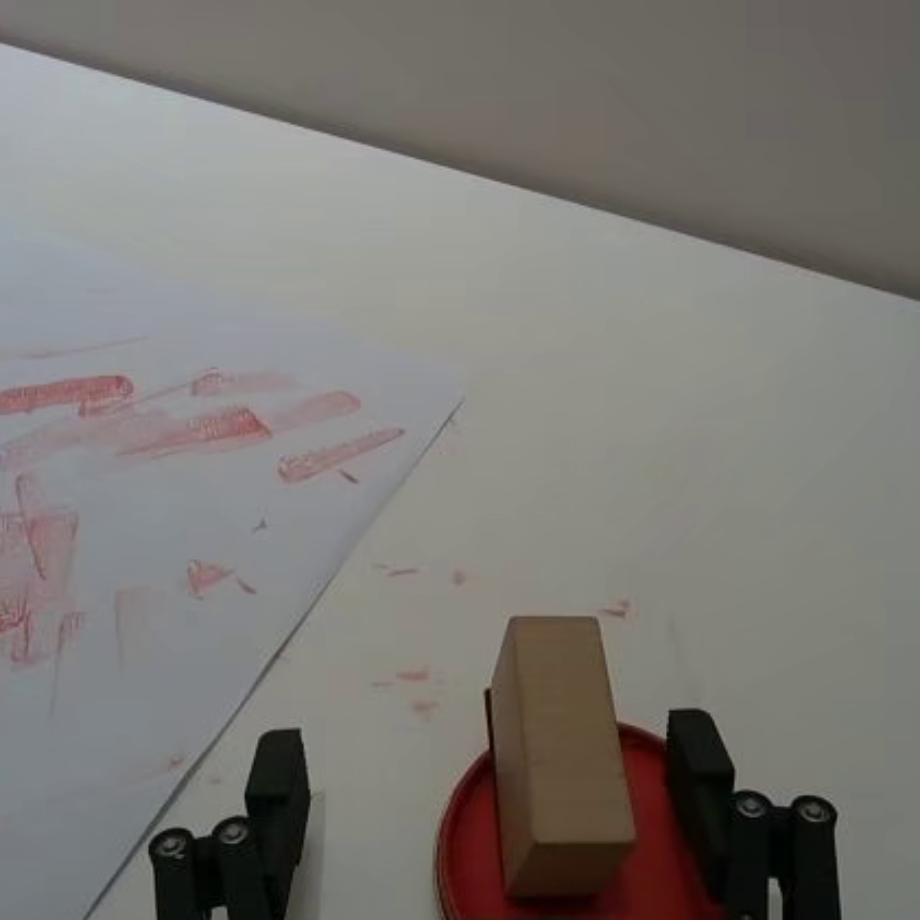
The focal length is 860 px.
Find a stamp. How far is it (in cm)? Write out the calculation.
Location: (553, 755)
Edges: (545, 616), (573, 896)
Size in the image = √((573 - 545)² + (896 - 616)²) = 281 px
True size ≈ 5.5 cm
Depth = focal length × true size / size in the image = 860 × 5.5 / 281 = 16.8 cm
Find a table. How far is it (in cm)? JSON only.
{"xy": [816, 438], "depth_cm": 28.7}
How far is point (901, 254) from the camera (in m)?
0.343
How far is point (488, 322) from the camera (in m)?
0.320
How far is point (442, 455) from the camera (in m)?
0.275
